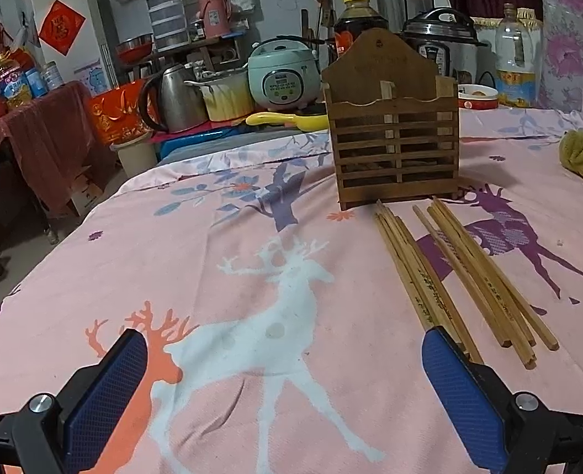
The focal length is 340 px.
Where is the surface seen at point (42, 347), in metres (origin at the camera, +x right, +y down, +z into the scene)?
(-0.222, 0.099, 0.232)

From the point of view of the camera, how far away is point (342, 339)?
0.704 ft

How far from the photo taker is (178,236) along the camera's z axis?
37.6 centimetres

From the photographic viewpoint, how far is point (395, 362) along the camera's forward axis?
0.191m

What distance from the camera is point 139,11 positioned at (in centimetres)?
193.9

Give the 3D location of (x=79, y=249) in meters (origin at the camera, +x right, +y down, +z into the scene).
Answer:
(-0.290, 0.017, 0.400)

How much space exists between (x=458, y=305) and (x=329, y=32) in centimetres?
238.1

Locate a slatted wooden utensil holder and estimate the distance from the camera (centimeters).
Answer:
[392,147], 34.6 centimeters

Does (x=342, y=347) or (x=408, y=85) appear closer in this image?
(x=342, y=347)

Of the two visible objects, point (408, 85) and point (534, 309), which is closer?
point (534, 309)

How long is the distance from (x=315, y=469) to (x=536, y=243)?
0.882 feet

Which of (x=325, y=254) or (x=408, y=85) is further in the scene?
(x=408, y=85)

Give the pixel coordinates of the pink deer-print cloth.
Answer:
[262, 190]

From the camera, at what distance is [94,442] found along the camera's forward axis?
0.066m

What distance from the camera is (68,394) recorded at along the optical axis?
0.068 m

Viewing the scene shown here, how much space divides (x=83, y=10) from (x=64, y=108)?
824mm

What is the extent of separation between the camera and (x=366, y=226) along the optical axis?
0.333 meters

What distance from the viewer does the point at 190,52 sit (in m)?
1.917

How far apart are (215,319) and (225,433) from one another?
0.329 feet
